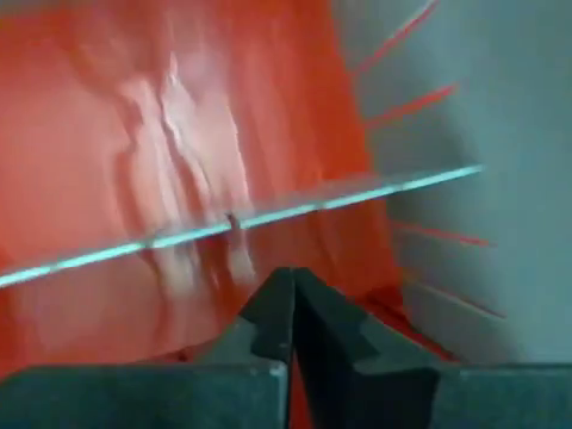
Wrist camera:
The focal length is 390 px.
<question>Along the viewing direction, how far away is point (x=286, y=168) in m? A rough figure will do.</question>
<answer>0.32 m.</answer>
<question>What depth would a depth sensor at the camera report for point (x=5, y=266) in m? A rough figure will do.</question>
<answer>0.28 m.</answer>
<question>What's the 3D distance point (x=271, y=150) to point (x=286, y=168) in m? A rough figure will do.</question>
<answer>0.02 m.</answer>
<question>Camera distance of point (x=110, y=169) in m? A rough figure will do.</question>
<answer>0.29 m.</answer>
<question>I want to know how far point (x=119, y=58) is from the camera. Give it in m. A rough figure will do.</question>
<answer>0.29 m.</answer>
